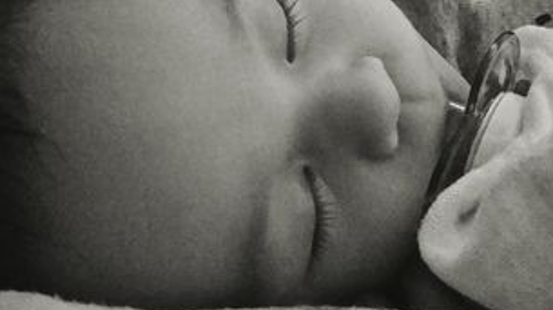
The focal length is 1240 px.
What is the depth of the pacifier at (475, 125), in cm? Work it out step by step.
Edges: (513, 31), (428, 206)
Real size ≈ 5.1 cm
Apparent size = √((513 − 428)² + (206 − 31)²) = 195 px
Distance from the camera = focal length × real size / apparent size = 1240 × 5.1 / 195 = 32.4 cm
